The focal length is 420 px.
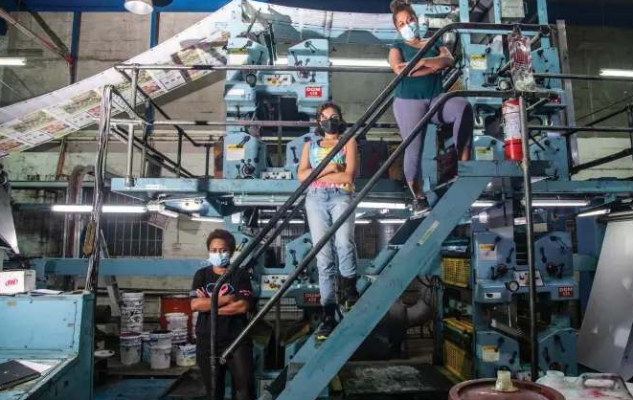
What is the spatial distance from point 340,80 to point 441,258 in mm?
7421

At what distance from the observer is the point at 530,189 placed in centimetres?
255

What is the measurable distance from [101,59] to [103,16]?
4.20 feet

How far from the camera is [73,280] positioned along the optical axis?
9.91 meters

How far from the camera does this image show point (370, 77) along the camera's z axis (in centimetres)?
1221

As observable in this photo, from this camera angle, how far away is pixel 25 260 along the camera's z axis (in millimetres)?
5839

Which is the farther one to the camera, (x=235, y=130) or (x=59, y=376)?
(x=235, y=130)

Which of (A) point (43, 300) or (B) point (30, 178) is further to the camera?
(B) point (30, 178)

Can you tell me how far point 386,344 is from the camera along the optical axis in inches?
293

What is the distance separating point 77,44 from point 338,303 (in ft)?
40.2

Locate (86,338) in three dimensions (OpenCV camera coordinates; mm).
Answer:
(-2035, 1226, 3742)

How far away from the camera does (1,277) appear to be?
148 inches

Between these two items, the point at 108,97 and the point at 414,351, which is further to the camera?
the point at 414,351

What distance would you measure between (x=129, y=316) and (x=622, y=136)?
13.9m

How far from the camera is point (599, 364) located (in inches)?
237

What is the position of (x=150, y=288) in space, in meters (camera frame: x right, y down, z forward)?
(-4.28, 2.29, 10.87)

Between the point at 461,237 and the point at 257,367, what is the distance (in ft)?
10.6

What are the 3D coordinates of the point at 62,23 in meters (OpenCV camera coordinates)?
(-7.30, -5.09, 12.14)

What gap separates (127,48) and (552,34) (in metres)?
10.9

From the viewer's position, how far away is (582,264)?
7029 mm

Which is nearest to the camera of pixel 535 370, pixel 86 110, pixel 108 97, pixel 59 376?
pixel 535 370

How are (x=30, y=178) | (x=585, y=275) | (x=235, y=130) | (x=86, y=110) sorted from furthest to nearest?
(x=30, y=178)
(x=86, y=110)
(x=585, y=275)
(x=235, y=130)

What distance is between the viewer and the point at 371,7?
11.5m
